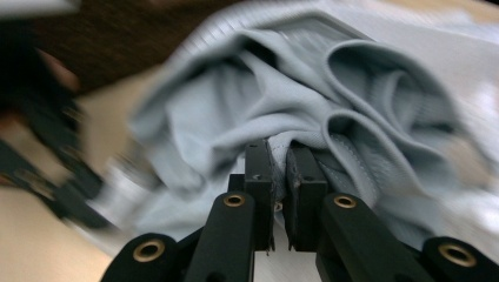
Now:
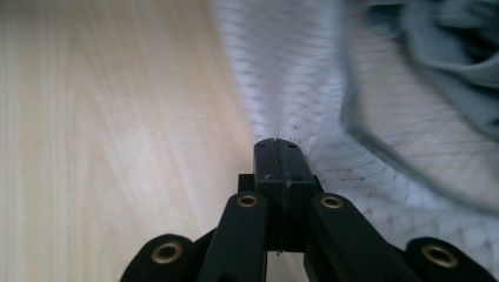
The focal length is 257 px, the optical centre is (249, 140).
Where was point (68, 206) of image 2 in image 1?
out of view
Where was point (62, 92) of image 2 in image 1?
out of view
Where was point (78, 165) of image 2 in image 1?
out of view
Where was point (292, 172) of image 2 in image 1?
on the gripper
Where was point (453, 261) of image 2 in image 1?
on the gripper
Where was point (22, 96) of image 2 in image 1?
out of view
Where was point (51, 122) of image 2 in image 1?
out of view
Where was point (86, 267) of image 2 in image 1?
out of view
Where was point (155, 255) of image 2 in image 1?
on the gripper
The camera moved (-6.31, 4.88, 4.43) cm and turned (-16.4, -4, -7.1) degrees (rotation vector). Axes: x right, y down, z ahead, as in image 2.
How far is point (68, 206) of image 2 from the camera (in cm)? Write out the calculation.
Match in image 1: out of view, so can't triangulate
Estimated depth ≈ 11.7 cm
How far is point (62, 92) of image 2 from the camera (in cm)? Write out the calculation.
Match in image 1: out of view, so can't triangulate
Estimated depth ≈ 14.2 cm
